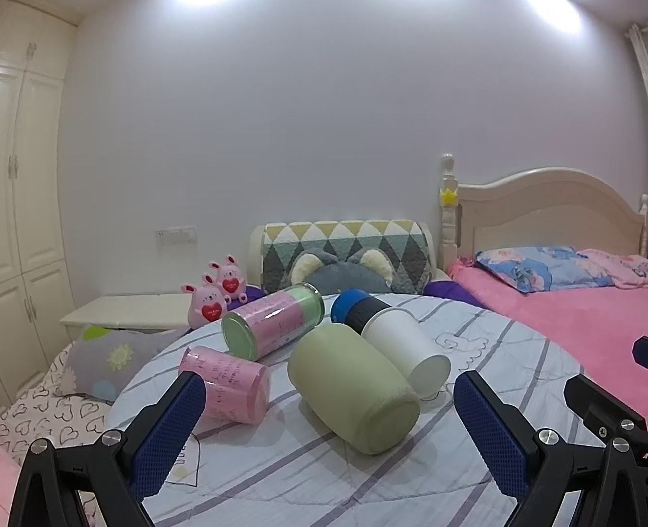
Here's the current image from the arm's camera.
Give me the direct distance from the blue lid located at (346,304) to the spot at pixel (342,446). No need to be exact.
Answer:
~20 cm
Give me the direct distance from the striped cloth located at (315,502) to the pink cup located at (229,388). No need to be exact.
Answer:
~11 cm
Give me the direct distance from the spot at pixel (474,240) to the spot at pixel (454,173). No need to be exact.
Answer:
~32 cm
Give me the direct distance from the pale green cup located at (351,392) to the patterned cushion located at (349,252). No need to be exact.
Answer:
~95 cm
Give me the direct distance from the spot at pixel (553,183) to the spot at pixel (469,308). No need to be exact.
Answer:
~129 cm
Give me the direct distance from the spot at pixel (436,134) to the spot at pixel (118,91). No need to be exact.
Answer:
~163 cm
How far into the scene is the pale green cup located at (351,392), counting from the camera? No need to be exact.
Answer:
~20 cm
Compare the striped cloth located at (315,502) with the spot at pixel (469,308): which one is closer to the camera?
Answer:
The striped cloth located at (315,502)
